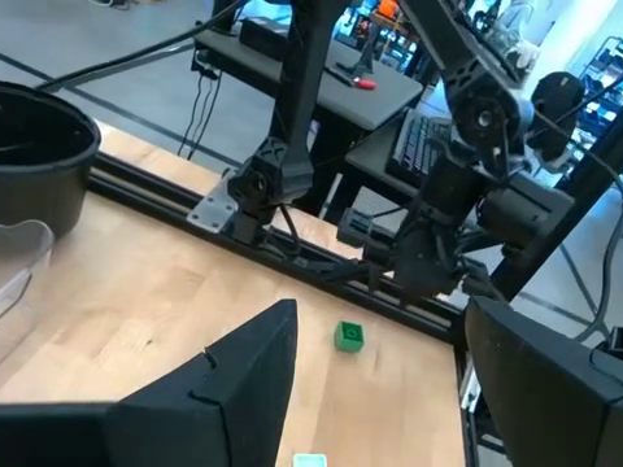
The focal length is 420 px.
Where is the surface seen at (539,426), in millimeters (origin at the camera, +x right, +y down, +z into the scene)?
(40, 34, 70)

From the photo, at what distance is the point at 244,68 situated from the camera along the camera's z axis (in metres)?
0.890

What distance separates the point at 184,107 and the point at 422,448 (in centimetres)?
273.3

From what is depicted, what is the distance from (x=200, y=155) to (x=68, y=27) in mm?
1586

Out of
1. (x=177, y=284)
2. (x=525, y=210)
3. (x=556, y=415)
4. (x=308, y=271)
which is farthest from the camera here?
(x=308, y=271)

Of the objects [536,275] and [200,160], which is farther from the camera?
[536,275]

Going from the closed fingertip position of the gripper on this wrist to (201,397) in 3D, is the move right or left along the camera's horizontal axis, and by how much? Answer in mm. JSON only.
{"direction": "left", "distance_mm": 33}

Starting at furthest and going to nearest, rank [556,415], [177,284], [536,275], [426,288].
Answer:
[536,275] > [177,284] > [426,288] > [556,415]

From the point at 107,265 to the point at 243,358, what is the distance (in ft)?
1.653

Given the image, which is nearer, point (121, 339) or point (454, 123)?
point (454, 123)

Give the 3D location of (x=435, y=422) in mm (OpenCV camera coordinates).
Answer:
(152, 232, 502)

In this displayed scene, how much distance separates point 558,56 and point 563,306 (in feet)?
8.667

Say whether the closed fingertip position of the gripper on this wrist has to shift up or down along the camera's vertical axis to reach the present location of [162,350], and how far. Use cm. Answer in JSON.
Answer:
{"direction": "down", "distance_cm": 10.4}

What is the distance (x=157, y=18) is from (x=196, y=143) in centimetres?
214.7

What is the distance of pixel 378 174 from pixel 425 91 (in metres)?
0.612

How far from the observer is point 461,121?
36.7cm

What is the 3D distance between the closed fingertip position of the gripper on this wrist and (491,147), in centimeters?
30.3

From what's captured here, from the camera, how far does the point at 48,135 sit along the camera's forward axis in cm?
53.1

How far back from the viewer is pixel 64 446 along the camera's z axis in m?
0.037

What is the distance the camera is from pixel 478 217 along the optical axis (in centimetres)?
39.2

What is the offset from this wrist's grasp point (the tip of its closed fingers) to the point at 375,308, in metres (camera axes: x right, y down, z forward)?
(0.078, 0.091, 0.510)

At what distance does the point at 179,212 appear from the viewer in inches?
24.47

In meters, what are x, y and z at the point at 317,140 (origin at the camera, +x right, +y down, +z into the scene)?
(0.014, -0.199, 0.906)

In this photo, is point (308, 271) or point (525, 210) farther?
point (308, 271)

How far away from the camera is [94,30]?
318.5 cm

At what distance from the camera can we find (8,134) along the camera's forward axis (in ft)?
1.707

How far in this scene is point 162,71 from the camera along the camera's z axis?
309.2cm
